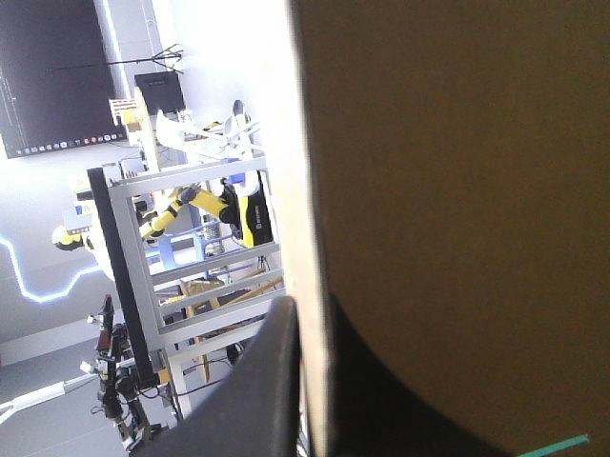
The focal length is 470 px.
The spot at pixel (x=59, y=157) is at a depth of 4.7 m.
From the lens, the spot at pixel (x=126, y=212) is about 2.0 m away.
The z-distance from the camera to the spot at pixel (x=150, y=80) is 4.8 m.
Between the spot at pixel (x=412, y=437) and the spot at pixel (x=81, y=288), the one more in the foreground is the spot at pixel (x=412, y=437).
The distance from the camera to the spot at pixel (x=95, y=108) is 4.8 m.
The z-distance from the camera to the spot at pixel (x=193, y=329) is 1.9 m.
